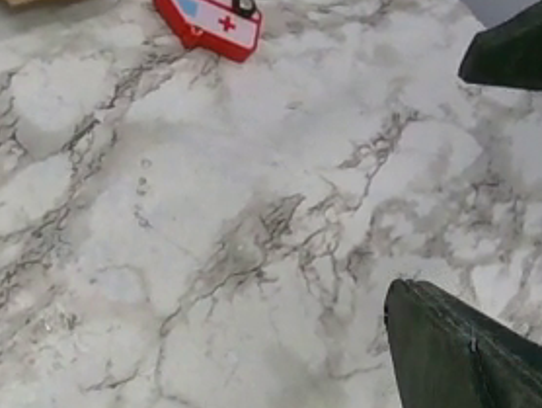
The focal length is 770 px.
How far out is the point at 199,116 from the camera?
453 mm

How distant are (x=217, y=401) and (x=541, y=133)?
15.10 inches

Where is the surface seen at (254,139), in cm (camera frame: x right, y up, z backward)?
(-1.1, 3.9, -46.6)

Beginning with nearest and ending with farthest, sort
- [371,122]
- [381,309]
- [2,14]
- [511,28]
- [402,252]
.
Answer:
[511,28] → [2,14] → [381,309] → [402,252] → [371,122]

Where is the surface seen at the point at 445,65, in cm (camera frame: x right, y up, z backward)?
(13.5, 10.8, -60.8)

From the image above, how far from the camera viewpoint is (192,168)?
1.416ft

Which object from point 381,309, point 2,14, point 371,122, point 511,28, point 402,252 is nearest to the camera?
point 511,28

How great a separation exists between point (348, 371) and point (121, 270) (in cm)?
13.7

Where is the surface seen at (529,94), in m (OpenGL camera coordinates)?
(0.211, 0.090, -0.648)

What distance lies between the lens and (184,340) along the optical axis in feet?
1.24

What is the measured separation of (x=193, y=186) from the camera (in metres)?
0.43

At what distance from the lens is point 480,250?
525mm

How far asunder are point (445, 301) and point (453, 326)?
12 mm

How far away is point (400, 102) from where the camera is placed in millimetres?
557

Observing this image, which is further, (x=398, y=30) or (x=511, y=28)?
(x=398, y=30)

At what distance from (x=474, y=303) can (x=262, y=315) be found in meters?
0.16

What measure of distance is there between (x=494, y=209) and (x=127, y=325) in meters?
0.30

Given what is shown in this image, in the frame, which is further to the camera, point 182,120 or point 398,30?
point 398,30

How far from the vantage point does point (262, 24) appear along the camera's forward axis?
0.52m

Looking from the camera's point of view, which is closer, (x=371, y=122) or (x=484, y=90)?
(x=371, y=122)

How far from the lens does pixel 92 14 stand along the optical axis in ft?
1.47

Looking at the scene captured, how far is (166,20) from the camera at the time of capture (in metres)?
0.47

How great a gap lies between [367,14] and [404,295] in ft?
1.55
